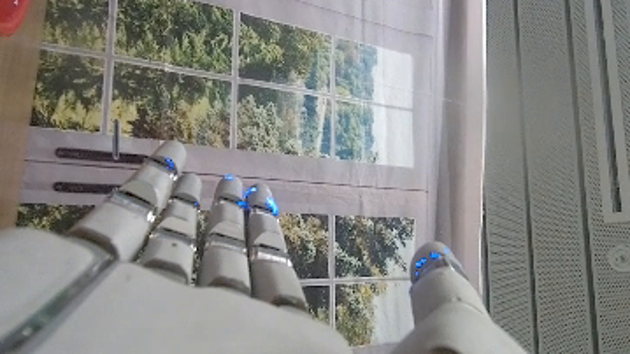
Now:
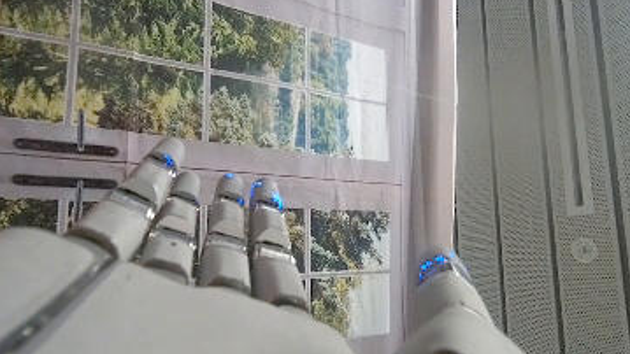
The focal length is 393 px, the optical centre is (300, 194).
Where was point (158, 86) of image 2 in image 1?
[188, 96]
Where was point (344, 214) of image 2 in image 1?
[369, 221]
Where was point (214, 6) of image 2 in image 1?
[242, 16]
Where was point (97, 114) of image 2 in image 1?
[131, 124]
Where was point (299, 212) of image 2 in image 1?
[323, 219]
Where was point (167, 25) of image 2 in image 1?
[197, 36]
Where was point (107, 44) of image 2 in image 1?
[141, 57]
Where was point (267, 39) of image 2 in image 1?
[294, 47]
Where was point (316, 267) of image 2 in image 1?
[341, 272]
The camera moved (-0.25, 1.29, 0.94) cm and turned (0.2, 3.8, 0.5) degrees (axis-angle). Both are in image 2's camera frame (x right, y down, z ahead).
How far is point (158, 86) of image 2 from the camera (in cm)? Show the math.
Same point in image 1: (188, 96)
Lens distortion: small, but non-square pixels can throw off triangulation
Depth ≈ 63.1 cm
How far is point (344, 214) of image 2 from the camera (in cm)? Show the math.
Same point in image 1: (369, 221)
Lens distortion: small
Without the rotation = (369, 221) rotated by (-0.2, -3.8, -0.5) degrees = (343, 222)
Parallax in y = 222 − 214 = 8 px, too small to triangulate
Depth ≈ 78.0 cm
